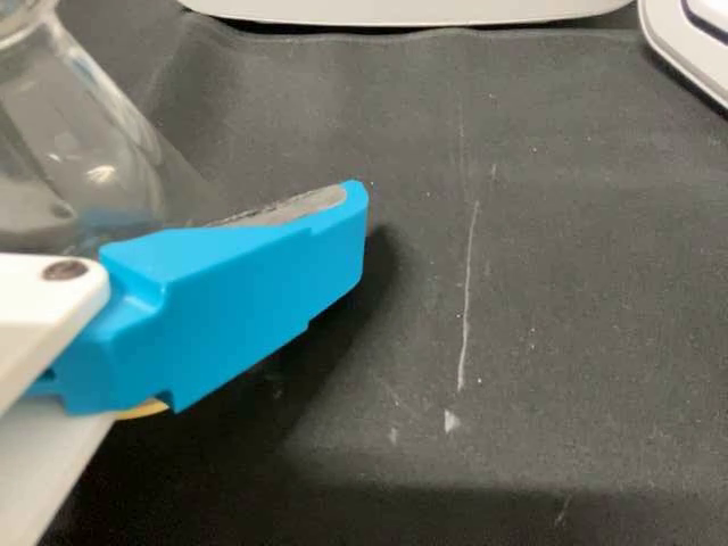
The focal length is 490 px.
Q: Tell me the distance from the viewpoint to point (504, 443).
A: Somewhere near 128 mm.
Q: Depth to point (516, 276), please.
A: Roughly 163 mm from the viewpoint.
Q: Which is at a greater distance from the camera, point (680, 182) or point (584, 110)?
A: I'd go with point (584, 110).
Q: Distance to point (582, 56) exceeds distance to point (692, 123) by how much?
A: The gap is 41 mm.
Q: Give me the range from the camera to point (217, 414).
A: It's 137 mm away.
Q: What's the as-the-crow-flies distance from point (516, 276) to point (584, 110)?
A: 108 mm
